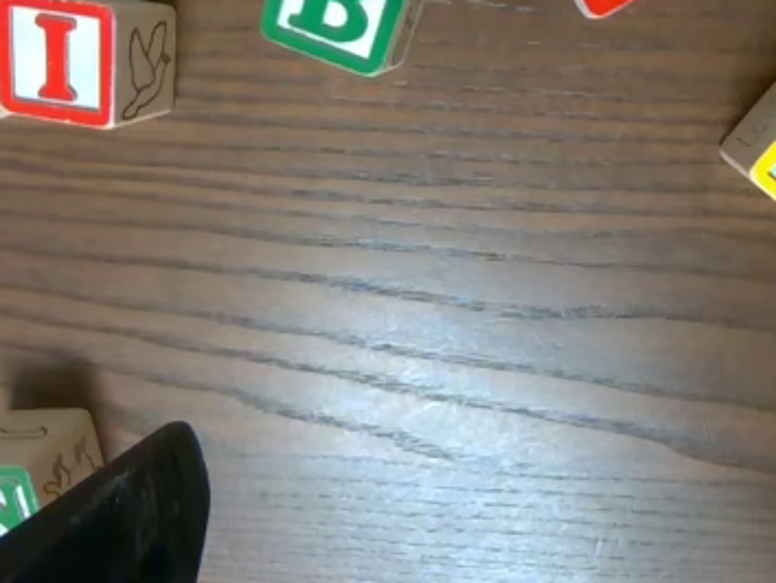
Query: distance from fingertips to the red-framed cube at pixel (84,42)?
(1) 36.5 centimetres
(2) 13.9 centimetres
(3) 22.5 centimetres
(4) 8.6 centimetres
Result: (2)
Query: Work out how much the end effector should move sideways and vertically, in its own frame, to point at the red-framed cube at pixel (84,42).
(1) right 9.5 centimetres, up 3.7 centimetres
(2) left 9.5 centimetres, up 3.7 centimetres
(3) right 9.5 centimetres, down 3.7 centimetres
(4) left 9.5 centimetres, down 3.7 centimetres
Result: (2)
